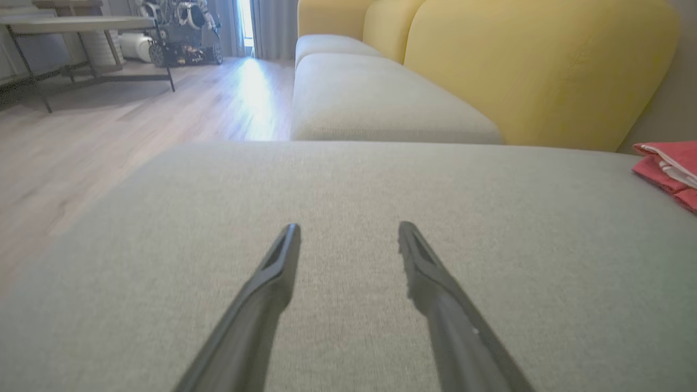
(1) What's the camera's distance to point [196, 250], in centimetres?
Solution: Maybe 24.2 cm.
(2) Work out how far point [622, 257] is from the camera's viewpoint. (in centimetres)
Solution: About 26.2 cm from the camera.
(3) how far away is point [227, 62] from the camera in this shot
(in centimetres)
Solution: 293.4 cm from the camera.
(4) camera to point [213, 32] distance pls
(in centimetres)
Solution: 278.8 cm.
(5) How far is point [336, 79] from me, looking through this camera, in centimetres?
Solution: About 91.9 cm.
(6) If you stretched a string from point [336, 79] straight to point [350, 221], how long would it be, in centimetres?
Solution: Straight line: 78.8 cm.
